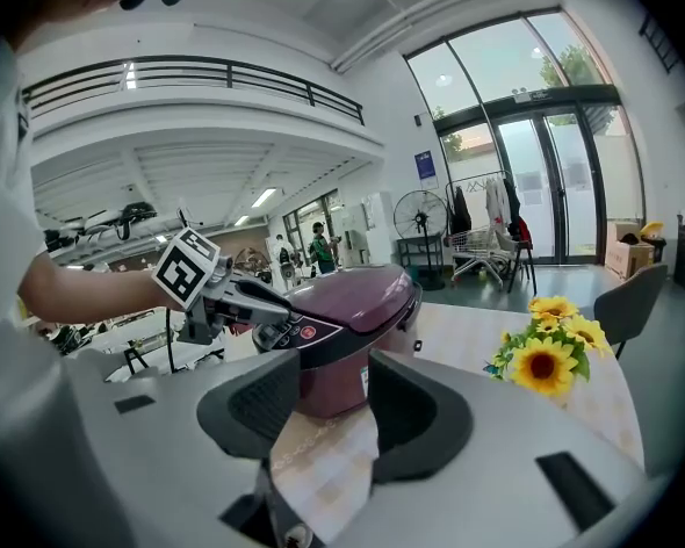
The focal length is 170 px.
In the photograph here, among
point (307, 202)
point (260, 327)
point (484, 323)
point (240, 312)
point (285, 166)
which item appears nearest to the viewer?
point (240, 312)

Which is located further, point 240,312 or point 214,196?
point 214,196

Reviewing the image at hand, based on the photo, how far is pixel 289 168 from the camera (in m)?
3.22

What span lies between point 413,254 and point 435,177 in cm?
145.7

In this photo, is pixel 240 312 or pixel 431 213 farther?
pixel 431 213

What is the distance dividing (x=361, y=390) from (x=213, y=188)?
13.600 ft

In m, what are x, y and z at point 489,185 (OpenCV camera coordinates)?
(2.153, -1.264, 1.979)

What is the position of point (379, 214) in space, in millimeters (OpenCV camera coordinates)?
(694, -1122, 3184)

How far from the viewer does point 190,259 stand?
166mm

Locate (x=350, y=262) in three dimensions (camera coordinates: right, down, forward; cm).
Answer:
(17.2, -25.0, 398.2)

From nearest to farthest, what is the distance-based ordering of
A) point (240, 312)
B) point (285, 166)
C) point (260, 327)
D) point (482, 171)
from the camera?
point (240, 312) < point (260, 327) < point (482, 171) < point (285, 166)

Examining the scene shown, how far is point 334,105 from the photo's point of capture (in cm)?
245.1

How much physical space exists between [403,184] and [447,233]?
3.986 feet

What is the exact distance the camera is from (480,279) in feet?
7.58

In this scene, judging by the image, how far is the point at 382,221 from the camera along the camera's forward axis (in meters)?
3.18

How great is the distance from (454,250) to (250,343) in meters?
3.07

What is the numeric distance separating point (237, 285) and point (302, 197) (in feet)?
17.19

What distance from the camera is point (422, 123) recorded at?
2.38 metres

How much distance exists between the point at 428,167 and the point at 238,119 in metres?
2.90

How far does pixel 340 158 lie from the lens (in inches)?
132.40

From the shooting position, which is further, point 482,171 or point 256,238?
point 256,238

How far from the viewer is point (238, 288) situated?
0.781ft

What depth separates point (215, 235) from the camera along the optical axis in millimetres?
4647
